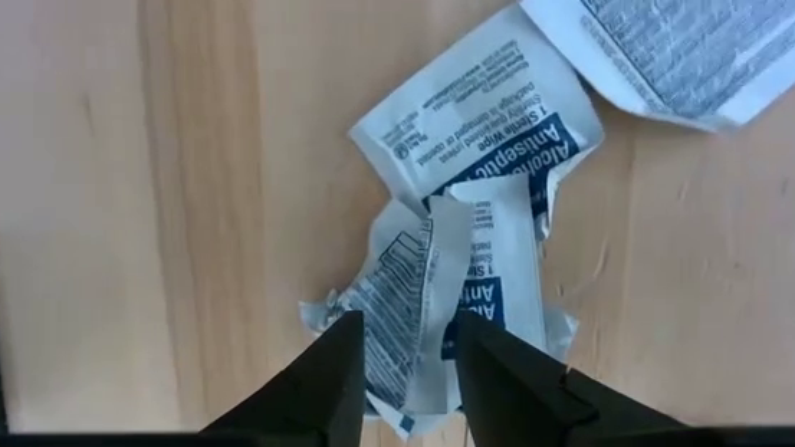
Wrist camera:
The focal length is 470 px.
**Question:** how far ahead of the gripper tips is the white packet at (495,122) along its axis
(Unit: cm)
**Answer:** Around 1.0 cm forward.

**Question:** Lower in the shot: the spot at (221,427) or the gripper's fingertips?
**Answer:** In the shot, the spot at (221,427) appears lower than the gripper's fingertips.

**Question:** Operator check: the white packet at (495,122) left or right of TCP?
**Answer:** The answer is right.

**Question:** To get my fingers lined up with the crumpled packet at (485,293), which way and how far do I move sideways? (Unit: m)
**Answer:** 0.014 m right, approximately.

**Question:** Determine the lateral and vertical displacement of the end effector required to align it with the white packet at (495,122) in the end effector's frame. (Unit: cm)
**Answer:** It's 1.6 cm right and 4.7 cm up.

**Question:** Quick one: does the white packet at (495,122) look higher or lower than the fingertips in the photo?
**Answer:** The white packet at (495,122) is higher in the photo.

